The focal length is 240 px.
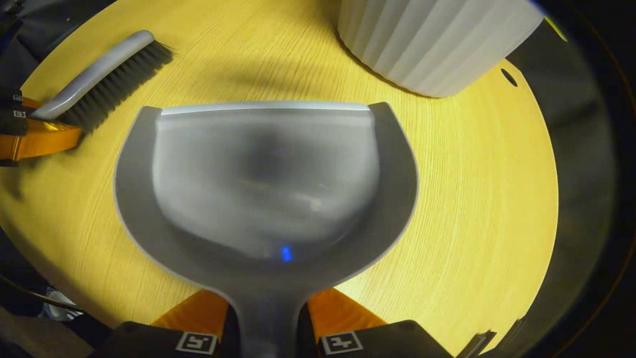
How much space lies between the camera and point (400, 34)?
7.21 inches

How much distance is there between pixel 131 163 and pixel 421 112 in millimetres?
299

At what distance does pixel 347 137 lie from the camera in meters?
0.19

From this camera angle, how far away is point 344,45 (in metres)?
0.25

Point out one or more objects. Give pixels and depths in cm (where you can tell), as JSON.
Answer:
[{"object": "dustpan", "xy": [264, 186], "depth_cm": 17.3}, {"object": "desk", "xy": [473, 200]}]

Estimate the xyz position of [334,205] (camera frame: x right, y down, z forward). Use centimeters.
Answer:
(1.4, 2.3, 18.0)

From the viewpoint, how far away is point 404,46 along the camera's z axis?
0.636 feet

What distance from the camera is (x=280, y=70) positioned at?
228 mm

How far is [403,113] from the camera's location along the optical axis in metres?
0.24

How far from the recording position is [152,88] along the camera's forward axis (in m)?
0.19

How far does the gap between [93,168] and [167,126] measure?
116mm

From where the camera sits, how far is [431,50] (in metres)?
0.18

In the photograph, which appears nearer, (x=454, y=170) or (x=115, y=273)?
(x=115, y=273)

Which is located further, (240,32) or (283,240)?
(240,32)

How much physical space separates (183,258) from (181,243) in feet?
0.07

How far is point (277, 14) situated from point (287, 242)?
34.7cm

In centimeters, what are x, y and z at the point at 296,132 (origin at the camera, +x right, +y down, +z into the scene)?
(-1.7, -4.4, 18.6)

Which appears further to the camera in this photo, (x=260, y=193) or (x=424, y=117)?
(x=424, y=117)
